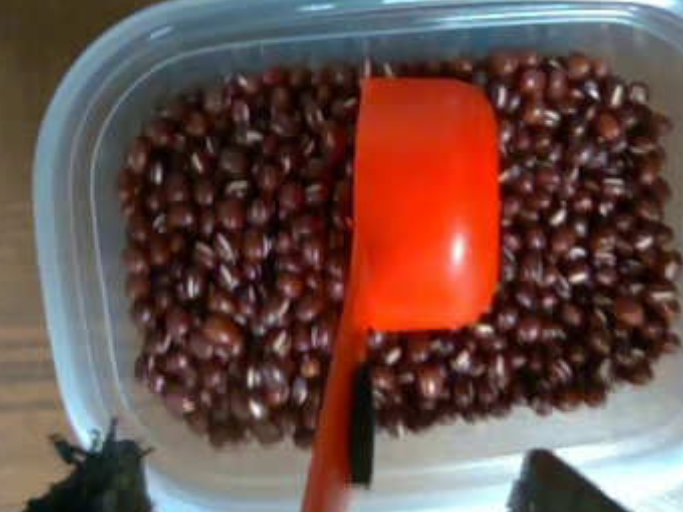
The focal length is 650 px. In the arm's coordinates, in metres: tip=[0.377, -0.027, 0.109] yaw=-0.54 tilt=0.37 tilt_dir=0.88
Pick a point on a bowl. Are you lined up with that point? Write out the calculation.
Bowl: at (627, 13)
Where the gripper would land: (322, 369)
Offset right in the image ≈ 0.066 m
Offset up in the image ≈ 0.081 m
Image right, in the arm's axes = (cos(yaw), sin(yaw)) = (cos(-0.54), sin(-0.54)) = (0.858, -0.514)
Image up, in the arm's axes = (-sin(yaw), cos(yaw)) = (0.514, 0.858)
Move = offset right · image right + offset up · image up = 0.066 · (0.858, -0.514) + 0.081 · (0.514, 0.858) = (0.098, 0.036) m
New position = tip + move = (0.377, -0.027) + (0.098, 0.036) = (0.475, 0.009) m
Distance to move = √(0.098² + 0.036²) = 0.104 m
Lined up (within 0.02 m)? 0.104 ≥ 0.02, so no
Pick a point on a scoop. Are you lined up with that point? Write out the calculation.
Scoop: at (426, 167)
Where the gripper would land: (322, 369)
Offset right in the image ≈ 0.021 m
Offset up in the image ≈ 0.048 m
Image right, in the arm's axes = (cos(yaw), sin(yaw)) = (cos(-0.54), sin(-0.54)) = (0.858, -0.514)
Image up, in the arm's axes = (-sin(yaw), cos(yaw)) = (0.514, 0.858)
Move = offset right · image right + offset up · image up = 0.021 · (0.858, -0.514) + 0.048 · (0.514, 0.858) = (0.043, 0.030) m
New position = tip + move = (0.377, -0.027) + (0.043, 0.030) = (0.420, 0.003) m
Distance to move = √(0.043² + 0.030²) = 0.052 m
Lined up (within 0.02 m)? 0.052 ≥ 0.02, so no
